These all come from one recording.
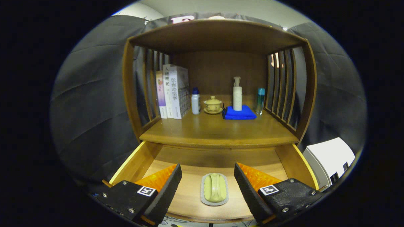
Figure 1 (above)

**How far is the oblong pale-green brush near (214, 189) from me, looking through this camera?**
about 20.0 centimetres

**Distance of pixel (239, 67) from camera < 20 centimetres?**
no

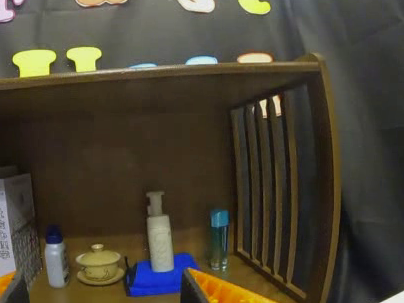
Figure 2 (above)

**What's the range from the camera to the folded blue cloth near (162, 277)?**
about 56.1 centimetres

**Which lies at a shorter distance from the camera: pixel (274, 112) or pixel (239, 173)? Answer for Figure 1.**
pixel (239, 173)

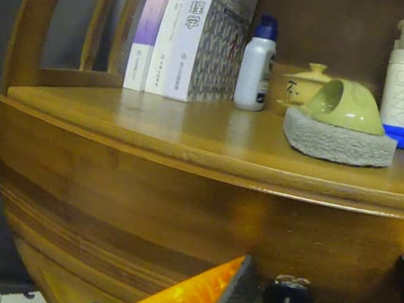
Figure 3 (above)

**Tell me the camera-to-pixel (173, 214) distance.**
about 16.2 centimetres

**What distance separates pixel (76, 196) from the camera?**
about 19.1 centimetres

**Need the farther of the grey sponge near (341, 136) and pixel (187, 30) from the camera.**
pixel (187, 30)

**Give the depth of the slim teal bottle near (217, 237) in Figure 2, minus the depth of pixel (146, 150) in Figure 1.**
31.0 centimetres

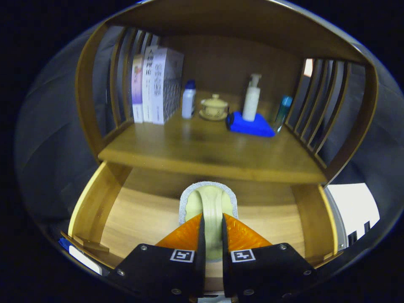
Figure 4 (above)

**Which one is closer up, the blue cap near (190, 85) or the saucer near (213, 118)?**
the blue cap

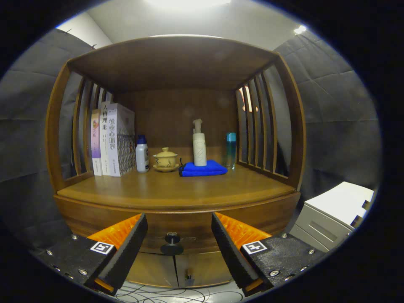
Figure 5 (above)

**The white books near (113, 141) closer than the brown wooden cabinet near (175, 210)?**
no

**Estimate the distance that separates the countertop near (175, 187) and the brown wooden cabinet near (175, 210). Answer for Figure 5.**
about 10.2 centimetres

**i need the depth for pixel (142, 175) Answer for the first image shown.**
about 25.8 centimetres

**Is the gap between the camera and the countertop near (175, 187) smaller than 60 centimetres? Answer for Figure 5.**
yes

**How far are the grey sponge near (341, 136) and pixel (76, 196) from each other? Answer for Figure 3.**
about 17.8 centimetres

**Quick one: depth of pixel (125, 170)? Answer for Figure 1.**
about 19.8 centimetres

